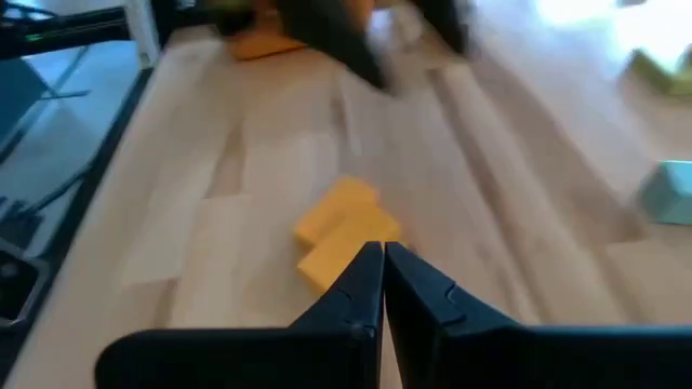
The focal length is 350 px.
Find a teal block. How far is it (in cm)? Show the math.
Location: (666, 189)
Edge pixels: (666, 161), (666, 223)
Apparent size = 223 - 161 = 62 px
True size ≈ 3.8 cm
Depth = focal length * true size / apparent size = 350 * 3.8 / 62 = 21.5 cm
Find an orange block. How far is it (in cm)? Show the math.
Location: (369, 225)
Edge pixels: (303, 274), (388, 214)
Apparent size = sqrt((388 - 303)^2 + (274 - 214)^2) = 104 px
True size ≈ 6.2 cm
Depth = focal length * true size / apparent size = 350 * 6.2 / 104 = 20.9 cm
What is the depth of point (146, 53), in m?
0.437
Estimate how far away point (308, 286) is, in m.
0.223
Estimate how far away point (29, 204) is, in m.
0.267
